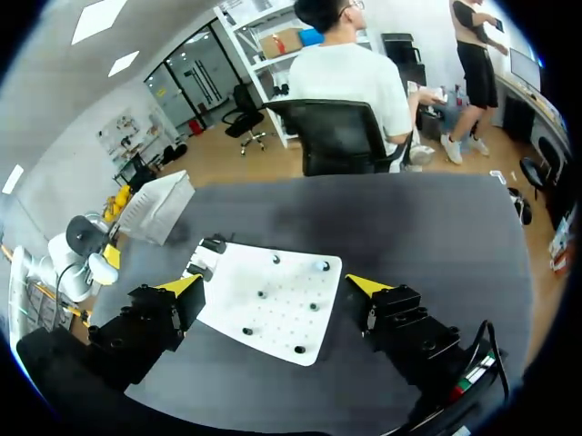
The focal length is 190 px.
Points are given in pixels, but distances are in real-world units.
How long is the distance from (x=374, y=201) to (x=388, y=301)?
27.7cm

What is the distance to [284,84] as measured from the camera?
160.0 cm

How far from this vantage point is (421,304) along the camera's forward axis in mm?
174

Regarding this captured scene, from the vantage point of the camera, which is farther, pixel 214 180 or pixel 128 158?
pixel 128 158

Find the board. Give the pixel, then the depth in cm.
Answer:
(269, 313), 24.4 cm

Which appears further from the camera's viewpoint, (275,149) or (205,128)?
(205,128)

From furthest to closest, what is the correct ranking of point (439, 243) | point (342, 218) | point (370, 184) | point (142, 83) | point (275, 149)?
point (142, 83), point (275, 149), point (370, 184), point (342, 218), point (439, 243)

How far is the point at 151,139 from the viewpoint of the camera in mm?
3623

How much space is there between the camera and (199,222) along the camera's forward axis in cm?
46.7

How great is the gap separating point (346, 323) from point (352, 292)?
0.495 feet

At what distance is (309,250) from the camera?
0.979 feet

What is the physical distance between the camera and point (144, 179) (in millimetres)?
2584

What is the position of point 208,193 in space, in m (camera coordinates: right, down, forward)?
(-0.214, -0.057, 0.548)

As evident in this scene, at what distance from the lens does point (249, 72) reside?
4.769 ft

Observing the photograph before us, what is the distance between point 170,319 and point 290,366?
0.663 feet

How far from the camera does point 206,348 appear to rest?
0.236m

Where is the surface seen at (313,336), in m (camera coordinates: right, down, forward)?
(0.041, 0.156, 0.202)

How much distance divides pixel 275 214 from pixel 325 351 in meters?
0.262
